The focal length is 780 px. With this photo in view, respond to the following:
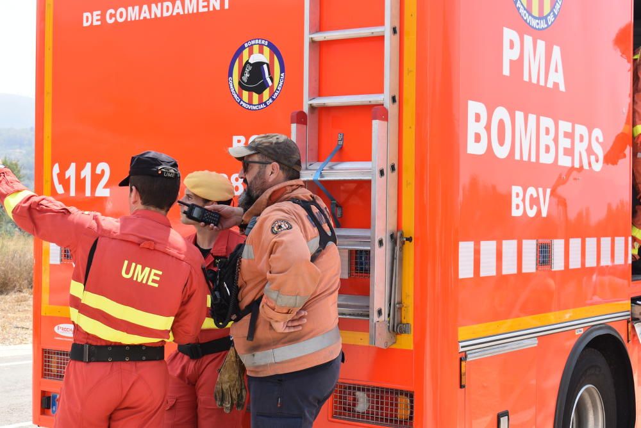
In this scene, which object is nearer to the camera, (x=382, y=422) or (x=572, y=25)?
(x=382, y=422)

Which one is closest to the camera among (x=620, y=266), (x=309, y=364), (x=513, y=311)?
(x=309, y=364)

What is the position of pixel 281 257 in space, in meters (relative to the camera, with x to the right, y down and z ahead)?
(-0.14, 0.16, 2.85)

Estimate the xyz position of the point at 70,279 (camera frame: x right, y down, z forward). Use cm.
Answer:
(-137, 36, 426)

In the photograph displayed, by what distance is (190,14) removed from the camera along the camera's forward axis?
398 centimetres

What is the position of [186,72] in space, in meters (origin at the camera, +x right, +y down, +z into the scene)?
(-0.68, -0.72, 3.98)

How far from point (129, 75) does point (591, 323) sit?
2.88 m

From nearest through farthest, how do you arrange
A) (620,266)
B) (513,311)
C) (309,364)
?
(309,364)
(513,311)
(620,266)

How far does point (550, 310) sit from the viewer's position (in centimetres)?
399

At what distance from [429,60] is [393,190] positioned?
569 mm

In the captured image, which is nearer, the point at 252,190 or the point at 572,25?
the point at 252,190

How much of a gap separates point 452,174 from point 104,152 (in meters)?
1.97

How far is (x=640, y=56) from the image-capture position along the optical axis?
5117 millimetres

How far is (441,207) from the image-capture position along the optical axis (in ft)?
10.7

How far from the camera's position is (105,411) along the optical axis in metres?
2.87

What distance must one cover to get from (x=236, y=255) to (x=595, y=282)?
229 centimetres

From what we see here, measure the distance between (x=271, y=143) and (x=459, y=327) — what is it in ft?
3.68

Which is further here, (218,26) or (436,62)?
(218,26)

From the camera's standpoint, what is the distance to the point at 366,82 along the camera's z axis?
346 cm

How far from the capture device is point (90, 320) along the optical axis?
9.68 feet

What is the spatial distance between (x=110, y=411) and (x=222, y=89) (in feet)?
5.59

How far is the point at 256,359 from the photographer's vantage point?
311 centimetres

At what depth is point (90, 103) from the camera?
14.0ft
